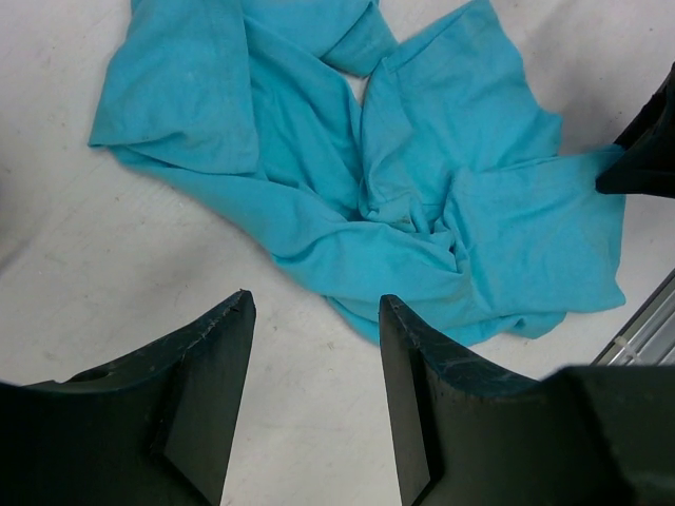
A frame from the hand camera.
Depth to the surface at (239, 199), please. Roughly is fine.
Around 26 centimetres.
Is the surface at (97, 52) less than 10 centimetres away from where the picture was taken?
No.
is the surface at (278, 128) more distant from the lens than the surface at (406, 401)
Yes.
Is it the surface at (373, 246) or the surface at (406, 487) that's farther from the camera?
The surface at (373, 246).
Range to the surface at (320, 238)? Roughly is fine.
Around 27 centimetres.
